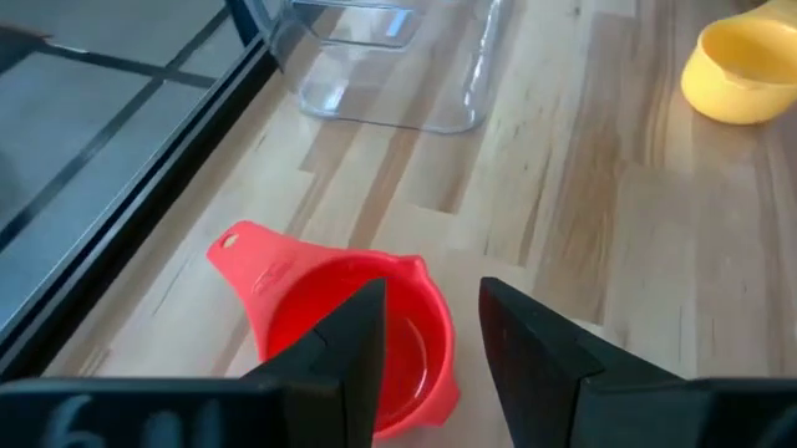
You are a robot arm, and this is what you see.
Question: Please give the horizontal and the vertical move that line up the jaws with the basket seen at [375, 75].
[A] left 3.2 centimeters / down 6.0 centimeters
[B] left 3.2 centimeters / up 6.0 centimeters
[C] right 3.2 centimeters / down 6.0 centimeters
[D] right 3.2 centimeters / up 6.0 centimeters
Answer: [B]

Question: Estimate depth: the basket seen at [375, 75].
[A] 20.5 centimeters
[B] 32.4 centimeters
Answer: [B]

